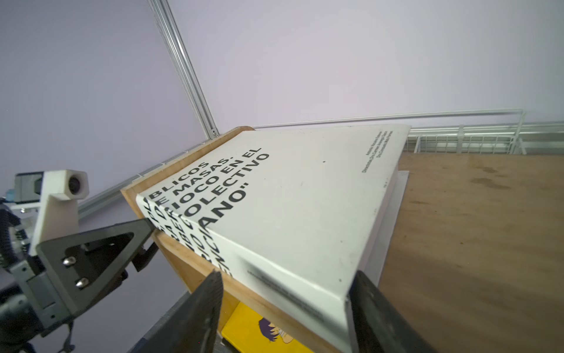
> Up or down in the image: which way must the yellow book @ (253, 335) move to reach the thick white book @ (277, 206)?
up
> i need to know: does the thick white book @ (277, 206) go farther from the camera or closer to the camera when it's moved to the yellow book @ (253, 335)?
farther
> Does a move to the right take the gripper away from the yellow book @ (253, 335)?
yes
